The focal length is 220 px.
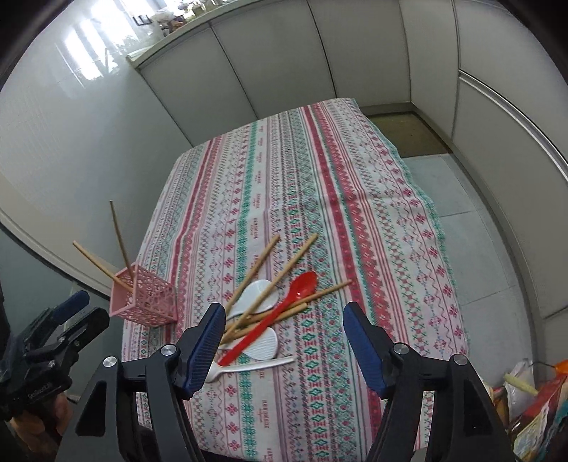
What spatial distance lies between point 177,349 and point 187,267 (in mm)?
335

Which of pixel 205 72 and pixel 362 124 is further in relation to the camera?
pixel 205 72

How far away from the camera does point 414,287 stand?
0.803ft

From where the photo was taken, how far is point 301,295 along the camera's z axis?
0.281 m

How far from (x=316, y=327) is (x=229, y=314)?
127mm

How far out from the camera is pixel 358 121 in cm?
43.7

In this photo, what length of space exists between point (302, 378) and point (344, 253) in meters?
0.175

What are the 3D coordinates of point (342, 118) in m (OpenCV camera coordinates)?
(0.142, -0.325, 0.461)

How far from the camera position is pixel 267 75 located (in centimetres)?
74.6

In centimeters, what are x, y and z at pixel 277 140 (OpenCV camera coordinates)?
(-1.9, -26.8, 49.2)

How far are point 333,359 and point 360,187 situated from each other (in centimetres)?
26.7

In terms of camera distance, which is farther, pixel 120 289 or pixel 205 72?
pixel 205 72

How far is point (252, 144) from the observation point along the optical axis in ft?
1.712

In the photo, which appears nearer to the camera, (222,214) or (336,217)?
(336,217)

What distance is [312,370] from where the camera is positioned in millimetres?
238

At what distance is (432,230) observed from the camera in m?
0.267

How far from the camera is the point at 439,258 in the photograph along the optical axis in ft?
0.816

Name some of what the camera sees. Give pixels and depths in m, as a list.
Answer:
- white spoon (249, 366): 0.260 m
- striped patterned cloth (320, 178): 0.387 m
- pink lattice holder (144, 297): 0.273 m
- red spoon (273, 316): 0.277 m
